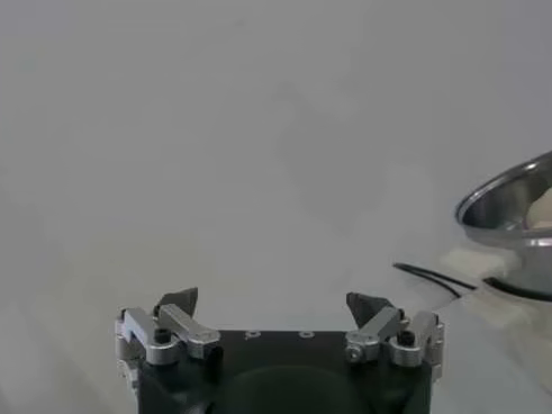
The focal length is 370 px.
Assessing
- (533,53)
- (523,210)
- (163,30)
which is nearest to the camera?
(523,210)

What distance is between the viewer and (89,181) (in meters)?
0.63

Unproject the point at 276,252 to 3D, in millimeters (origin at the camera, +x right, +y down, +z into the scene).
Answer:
(-1, 82, 671)

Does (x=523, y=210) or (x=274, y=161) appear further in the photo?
(x=274, y=161)

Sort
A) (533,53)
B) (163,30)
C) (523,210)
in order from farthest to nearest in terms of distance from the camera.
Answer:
(533,53) > (163,30) > (523,210)

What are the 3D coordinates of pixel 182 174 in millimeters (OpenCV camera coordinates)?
(-165, -56, 645)

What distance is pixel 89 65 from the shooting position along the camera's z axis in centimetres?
62.5

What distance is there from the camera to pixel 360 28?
2.174ft

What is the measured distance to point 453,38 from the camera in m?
0.68

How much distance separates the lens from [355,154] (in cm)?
67.4

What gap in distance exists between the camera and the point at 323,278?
0.68m

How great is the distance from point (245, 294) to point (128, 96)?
1.336 ft

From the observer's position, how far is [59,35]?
618 millimetres

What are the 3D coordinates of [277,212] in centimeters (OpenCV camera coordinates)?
(0.1, 0.9, 66.6)

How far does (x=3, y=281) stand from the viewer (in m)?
0.62

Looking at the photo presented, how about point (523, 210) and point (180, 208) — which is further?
point (180, 208)

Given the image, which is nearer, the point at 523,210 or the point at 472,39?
the point at 523,210

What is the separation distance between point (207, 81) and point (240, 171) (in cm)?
16.8

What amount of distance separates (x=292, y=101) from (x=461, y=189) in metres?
0.35

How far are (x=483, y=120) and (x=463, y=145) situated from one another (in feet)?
0.19

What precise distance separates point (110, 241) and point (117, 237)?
0.52 inches

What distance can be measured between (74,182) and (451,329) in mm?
693

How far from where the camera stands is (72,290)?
0.64 metres
